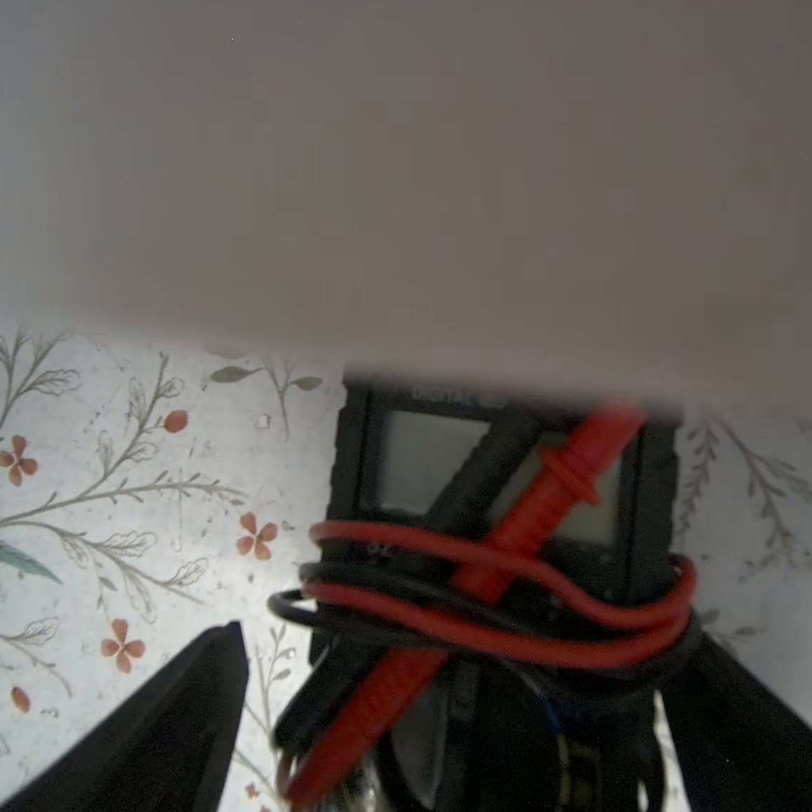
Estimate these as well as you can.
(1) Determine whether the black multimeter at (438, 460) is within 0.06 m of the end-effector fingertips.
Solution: yep
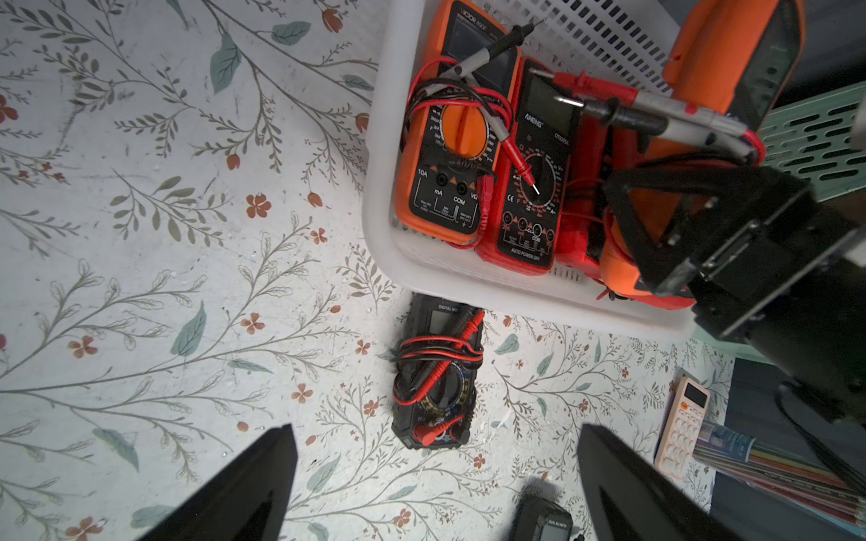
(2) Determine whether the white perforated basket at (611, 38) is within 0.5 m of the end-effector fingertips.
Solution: yep
